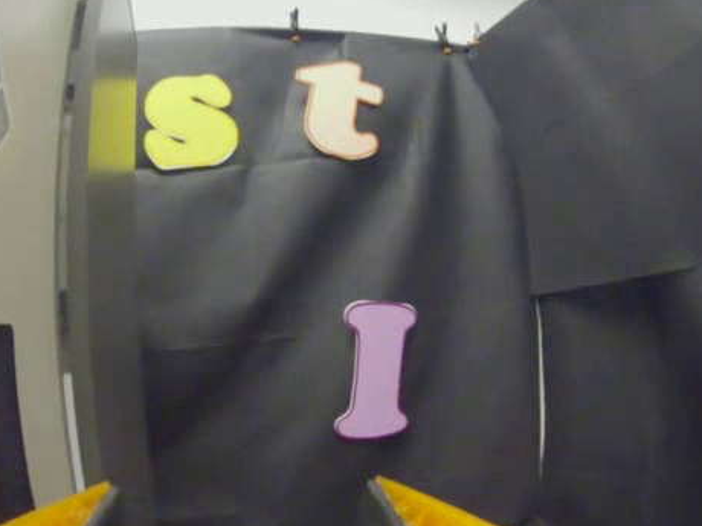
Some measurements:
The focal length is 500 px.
1. Checking: how far is point (348, 230) from my camera right now?
0.970m
2. Let me know the depth of point (493, 162).
1.013m
3. From this vantage point, how far off is point (307, 482)?
0.863m
